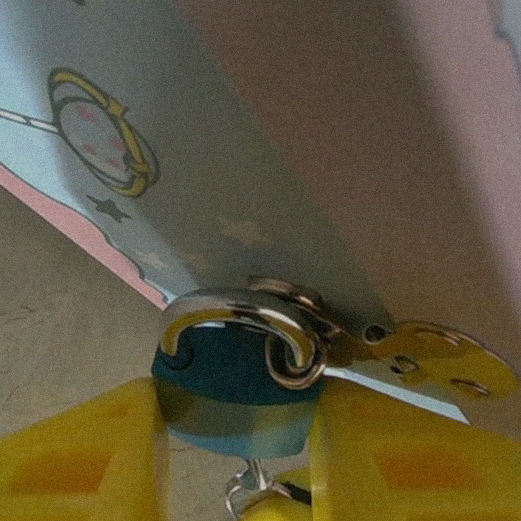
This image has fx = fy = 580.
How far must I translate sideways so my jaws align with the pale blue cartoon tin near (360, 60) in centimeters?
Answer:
Right by 0.8 cm.
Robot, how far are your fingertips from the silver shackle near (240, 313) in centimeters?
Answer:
2.6 cm.
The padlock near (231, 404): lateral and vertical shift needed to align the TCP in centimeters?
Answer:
Left by 0.1 cm, up by 1.1 cm.
